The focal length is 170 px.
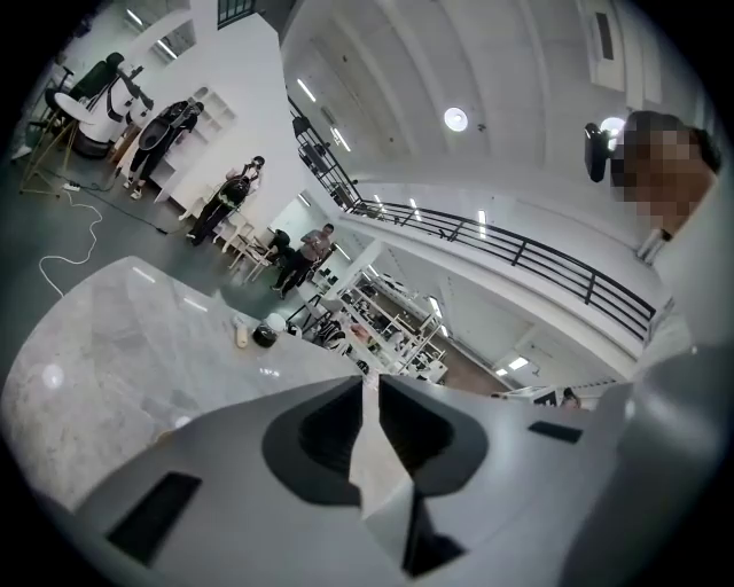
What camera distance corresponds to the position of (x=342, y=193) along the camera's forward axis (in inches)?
204.06

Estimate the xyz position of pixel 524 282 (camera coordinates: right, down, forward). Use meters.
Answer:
(2.123, -0.149, 1.895)

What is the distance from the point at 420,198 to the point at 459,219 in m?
1.398

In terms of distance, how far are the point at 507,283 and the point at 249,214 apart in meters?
4.490

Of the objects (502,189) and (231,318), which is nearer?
(231,318)

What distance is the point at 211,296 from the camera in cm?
156.2

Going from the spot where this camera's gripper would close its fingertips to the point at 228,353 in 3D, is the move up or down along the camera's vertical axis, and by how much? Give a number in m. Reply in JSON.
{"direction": "down", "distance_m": 0.106}

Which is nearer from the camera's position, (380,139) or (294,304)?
(294,304)

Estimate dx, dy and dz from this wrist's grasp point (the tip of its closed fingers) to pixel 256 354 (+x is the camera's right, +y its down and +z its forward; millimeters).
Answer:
(-349, 133, 348)

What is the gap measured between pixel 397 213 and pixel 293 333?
13.308 ft

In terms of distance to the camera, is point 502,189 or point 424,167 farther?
point 424,167

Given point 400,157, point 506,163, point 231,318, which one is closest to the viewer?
point 231,318

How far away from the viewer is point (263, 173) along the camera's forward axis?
255.7 centimetres

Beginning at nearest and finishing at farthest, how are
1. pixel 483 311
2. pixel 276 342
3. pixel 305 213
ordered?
pixel 276 342 < pixel 483 311 < pixel 305 213

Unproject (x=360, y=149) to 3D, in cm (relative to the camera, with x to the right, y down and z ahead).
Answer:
(-26.6, -476.2, 475.8)

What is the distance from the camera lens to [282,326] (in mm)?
550

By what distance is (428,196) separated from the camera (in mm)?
3899

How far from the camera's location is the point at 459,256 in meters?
2.631

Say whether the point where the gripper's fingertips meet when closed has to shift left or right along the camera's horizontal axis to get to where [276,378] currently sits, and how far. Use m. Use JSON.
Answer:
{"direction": "left", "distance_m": 0.276}

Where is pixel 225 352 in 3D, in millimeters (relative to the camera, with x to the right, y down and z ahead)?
(-373, 154, 364)

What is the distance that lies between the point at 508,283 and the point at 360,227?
11.979ft

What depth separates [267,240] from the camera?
444.6cm

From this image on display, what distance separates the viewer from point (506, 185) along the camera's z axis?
241.2 cm

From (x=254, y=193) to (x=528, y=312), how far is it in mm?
4815

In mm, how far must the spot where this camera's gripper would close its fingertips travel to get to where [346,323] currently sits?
3754

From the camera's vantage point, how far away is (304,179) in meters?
3.186

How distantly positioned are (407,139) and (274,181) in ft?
11.116
